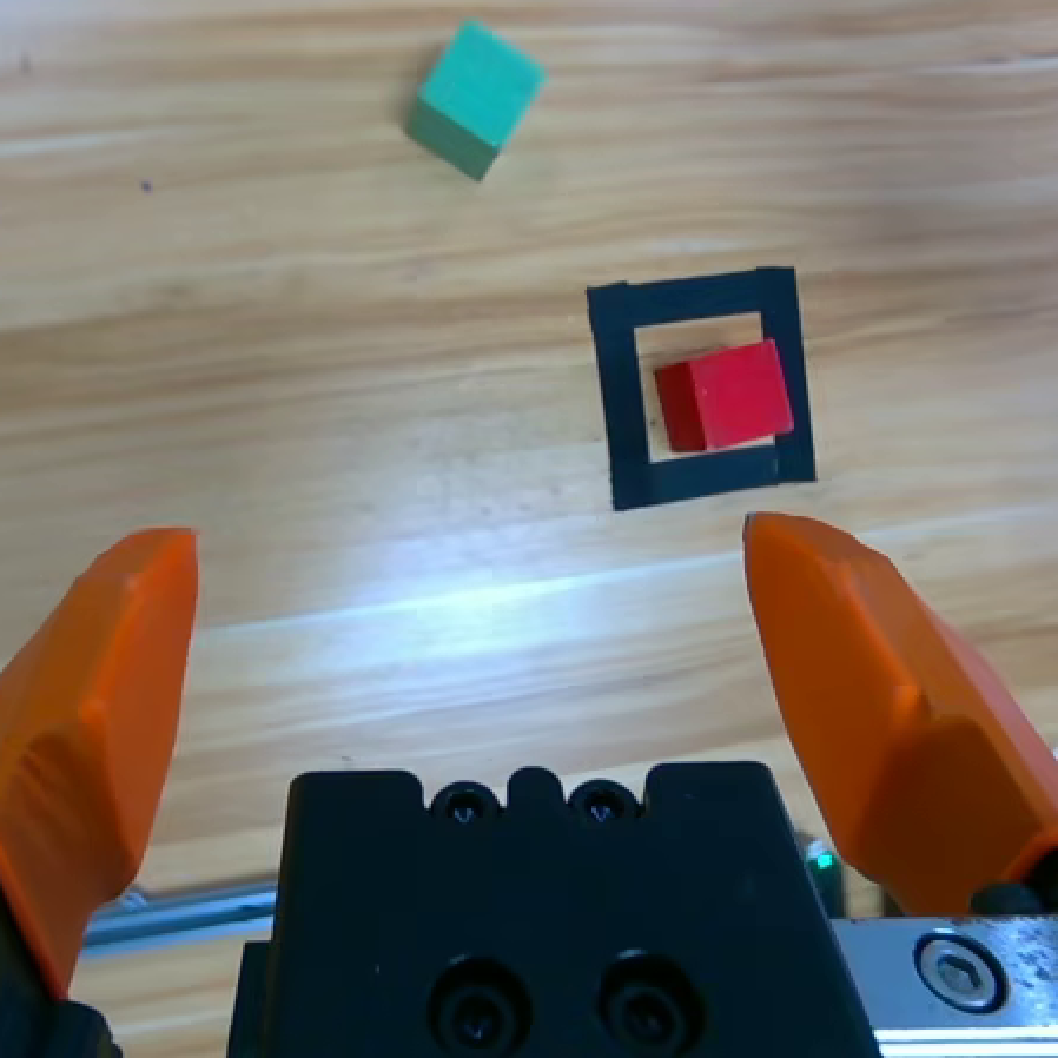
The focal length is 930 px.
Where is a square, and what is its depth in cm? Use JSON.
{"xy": [623, 307], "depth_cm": 42.5}
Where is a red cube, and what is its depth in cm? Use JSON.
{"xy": [724, 401], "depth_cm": 39.2}
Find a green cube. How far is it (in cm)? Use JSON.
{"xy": [481, 86], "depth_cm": 37.3}
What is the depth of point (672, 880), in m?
0.071
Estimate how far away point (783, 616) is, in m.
0.124
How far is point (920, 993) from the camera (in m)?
0.067
